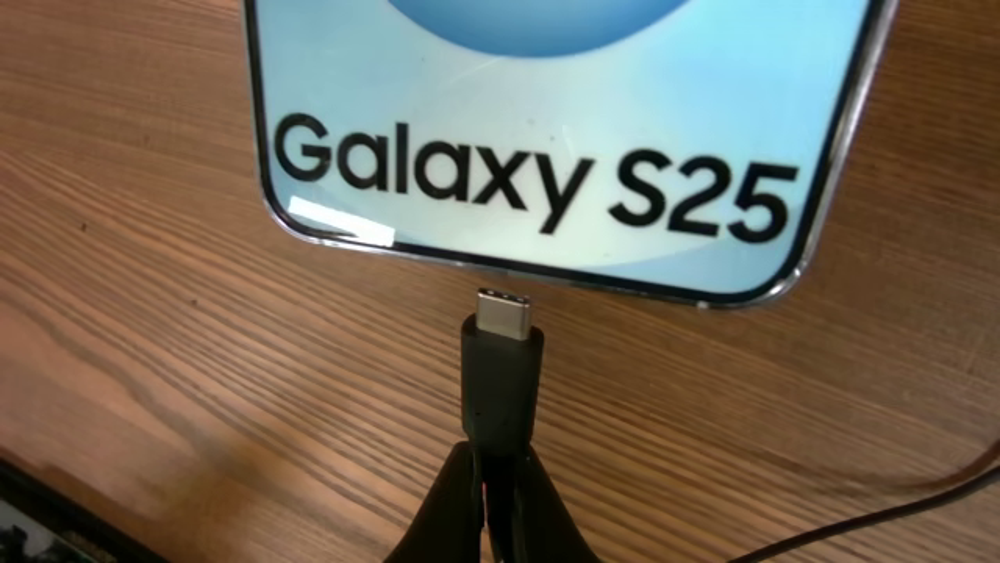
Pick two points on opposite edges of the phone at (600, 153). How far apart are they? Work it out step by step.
True size: about 7.1 cm
Edges: (258, 153), (846, 153)
Apparent size = 846 - 258 = 588 px
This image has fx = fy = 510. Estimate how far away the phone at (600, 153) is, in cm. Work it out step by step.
Distance = focal length * true size / apparent size = 510 * 7.1 / 588 = 6.2 cm
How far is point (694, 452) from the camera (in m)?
0.234
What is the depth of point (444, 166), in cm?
6.3
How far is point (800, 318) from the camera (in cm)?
21.7
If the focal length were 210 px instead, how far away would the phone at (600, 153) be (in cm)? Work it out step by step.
Distance = focal length * true size / apparent size = 210 * 7.1 / 588 = 2.5 cm
